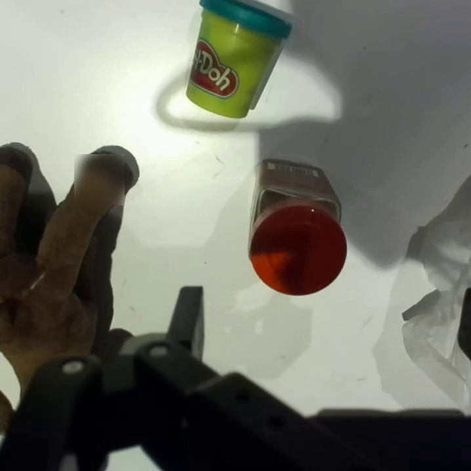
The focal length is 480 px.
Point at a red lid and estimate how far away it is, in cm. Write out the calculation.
Pixel: (298, 240)
Edge pixels: (252, 263), (343, 233)
Apparent size = √((343 − 252)² + (263 − 233)²) = 96 px
True size ≈ 4.3 cm
Distance = focal length × true size ÷ apparent size = 480 × 4.3 ÷ 96 = 21.5 cm
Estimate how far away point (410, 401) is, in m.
0.380
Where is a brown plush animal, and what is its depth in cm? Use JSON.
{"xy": [39, 281], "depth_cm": 26.5}
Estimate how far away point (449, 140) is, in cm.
30.4
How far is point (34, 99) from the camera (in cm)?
30.3
